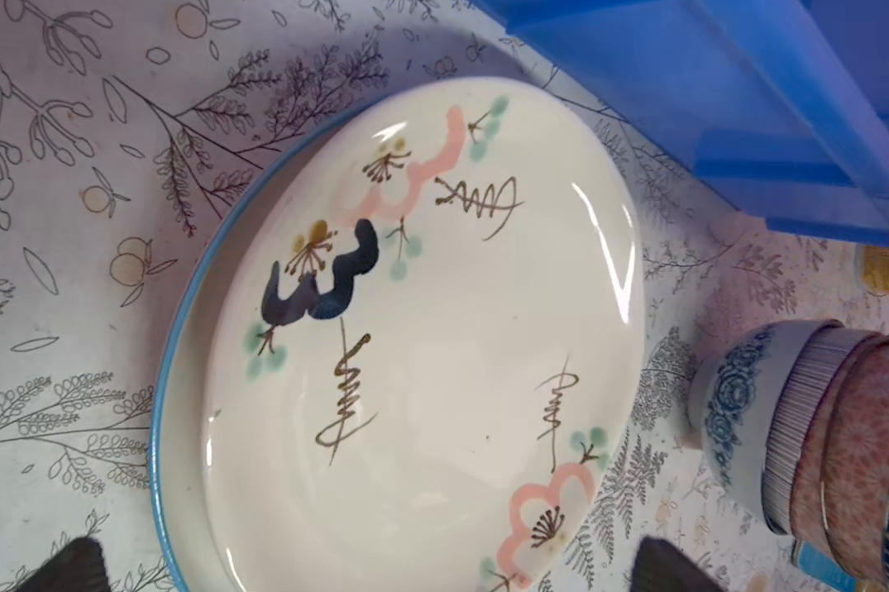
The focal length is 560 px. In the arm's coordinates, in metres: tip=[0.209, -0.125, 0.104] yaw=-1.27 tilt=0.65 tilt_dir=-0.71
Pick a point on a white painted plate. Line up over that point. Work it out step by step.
White painted plate: at (425, 360)
Going straight down, the gripper lands at: (229, 420)
Offset right in the image ≈ 0.079 m
Offset up in the image ≈ -0.002 m
Image right, in the arm's axes = (cos(yaw), sin(yaw)) = (cos(-1.27), sin(-1.27)) = (0.296, -0.955)
Image up, in the arm's axes = (-sin(yaw), cos(yaw)) = (0.955, 0.296)
Move = offset right * image right + offset up * image up = 0.079 * (0.296, -0.955) + (-0.002) * (0.955, 0.296) = (0.021, -0.076) m
Goal = tip + move = (0.209, -0.125) + (0.021, -0.076) = (0.230, -0.201) m
Length of the move = sqrt(0.021^2 + (-0.076)^2) = 0.079 m
Already lined up (within 0.02 m)? 0.079 >= 0.02, so no
